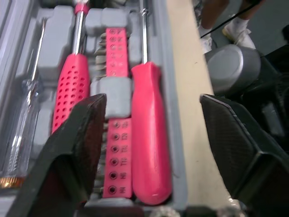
depth difference (point <83, 18> farther than point <257, 183>) (centimetres): 8.3
true distance the bit strip at <117, 136> to the screwdriver at <151, 136> (centimetres): 2.1
the bit strip at <117, 136> range from camera (centimetres): 10.8
